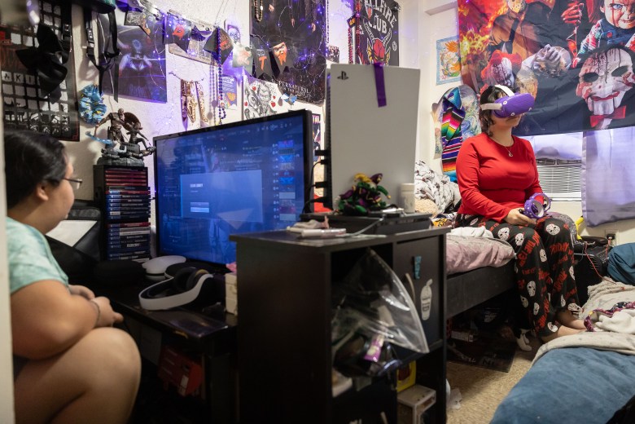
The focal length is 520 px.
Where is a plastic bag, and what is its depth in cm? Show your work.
Position in the image: (374, 319)
Edges: (372, 250), (375, 374)
Size in the image = √((375 - 372)² + (374 - 250)²) = 124 px
Physical size ≈ 29.6 cm
Depth = focal length × physical size / size in the image = 520 × 29.6 / 124 = 124.1 cm
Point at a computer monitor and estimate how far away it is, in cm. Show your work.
Position in the image: (230, 183)
Edges: (157, 227), (312, 130)
Size in the image = √((312 - 157)² + (227 - 130)²) = 183 px
Physical size ≈ 60.9 cm
Depth = focal length × physical size / size in the image = 520 × 60.9 / 183 = 173.0 cm
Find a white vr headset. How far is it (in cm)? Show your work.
Position in the image: (175, 289)
Edges: (141, 304), (212, 274)
Size in the image = √((212 - 141)² + (304 - 274)²) = 77 px
Physical size ≈ 23.0 cm
Depth = focal length × physical size / size in the image = 520 × 23.0 / 77 = 155.3 cm
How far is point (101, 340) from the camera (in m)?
1.236
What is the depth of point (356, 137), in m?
1.418
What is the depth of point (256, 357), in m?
1.288
